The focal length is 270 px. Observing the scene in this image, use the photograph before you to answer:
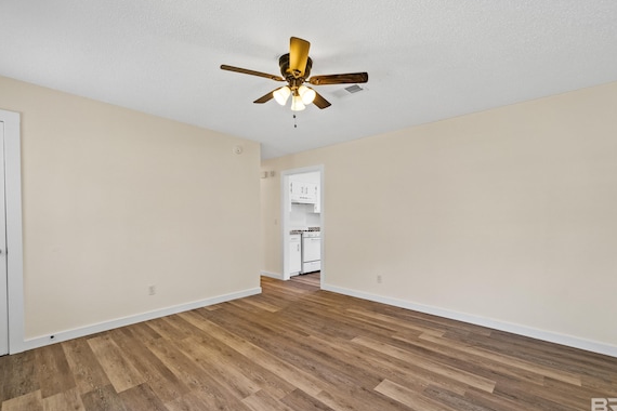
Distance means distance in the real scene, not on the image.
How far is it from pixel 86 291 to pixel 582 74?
17.0ft

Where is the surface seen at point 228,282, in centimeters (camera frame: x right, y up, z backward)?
(-120, -119, -417)

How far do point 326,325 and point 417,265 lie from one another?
58.3 inches

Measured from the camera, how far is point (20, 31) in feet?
6.51

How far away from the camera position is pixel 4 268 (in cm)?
255

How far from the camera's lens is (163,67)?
237 cm

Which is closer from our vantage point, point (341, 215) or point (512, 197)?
point (512, 197)

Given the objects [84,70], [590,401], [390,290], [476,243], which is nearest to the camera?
[590,401]

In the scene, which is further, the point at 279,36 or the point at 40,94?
the point at 40,94

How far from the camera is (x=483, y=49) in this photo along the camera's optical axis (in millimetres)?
2017

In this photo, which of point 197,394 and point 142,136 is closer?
point 197,394

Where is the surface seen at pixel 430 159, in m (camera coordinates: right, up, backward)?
(1.61, 0.60, -3.57)

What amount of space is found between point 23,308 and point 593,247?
5359mm

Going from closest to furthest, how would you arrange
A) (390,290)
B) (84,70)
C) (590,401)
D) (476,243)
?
1. (590,401)
2. (84,70)
3. (476,243)
4. (390,290)

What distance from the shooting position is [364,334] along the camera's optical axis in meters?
2.88

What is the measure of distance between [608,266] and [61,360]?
4.96m

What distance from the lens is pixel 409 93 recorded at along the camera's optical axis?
277 cm

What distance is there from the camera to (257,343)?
2703 mm

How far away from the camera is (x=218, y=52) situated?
214 cm

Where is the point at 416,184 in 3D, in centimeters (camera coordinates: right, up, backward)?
(148, 28, -370)

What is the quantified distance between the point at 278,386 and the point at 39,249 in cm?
266

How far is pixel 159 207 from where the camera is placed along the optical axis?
11.6 feet

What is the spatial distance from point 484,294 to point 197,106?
3.93m
